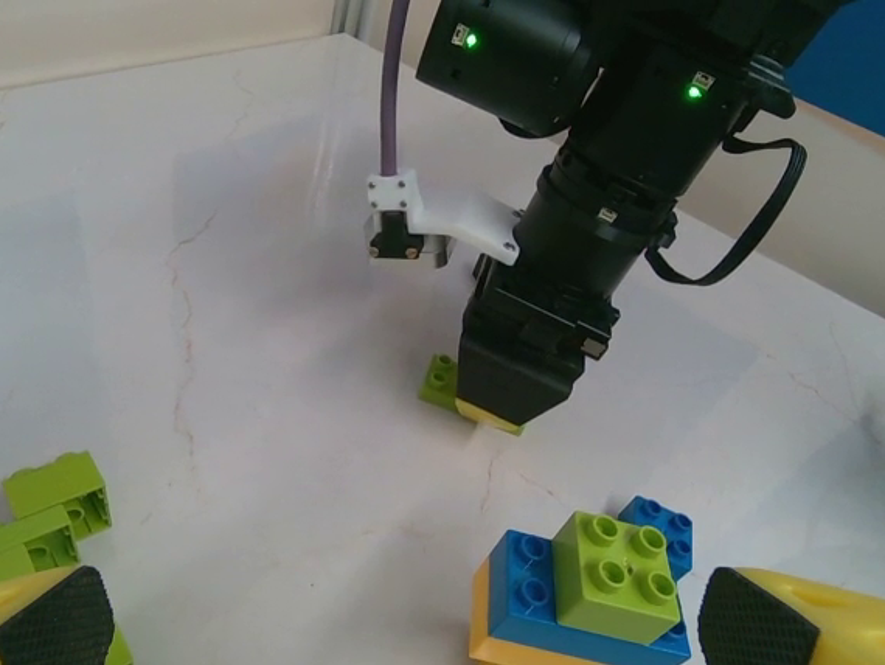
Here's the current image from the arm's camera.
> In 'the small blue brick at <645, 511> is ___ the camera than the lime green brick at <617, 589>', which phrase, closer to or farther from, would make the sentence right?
Farther from
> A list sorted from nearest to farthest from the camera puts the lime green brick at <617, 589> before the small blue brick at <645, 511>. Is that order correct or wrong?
Correct
